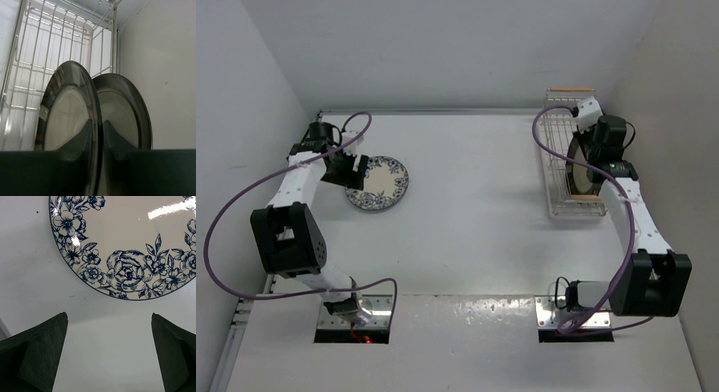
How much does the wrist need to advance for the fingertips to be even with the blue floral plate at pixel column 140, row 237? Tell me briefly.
About 12.3cm.
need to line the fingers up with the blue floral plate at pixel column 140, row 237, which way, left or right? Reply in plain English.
Right for the blue floral plate at pixel column 140, row 237.
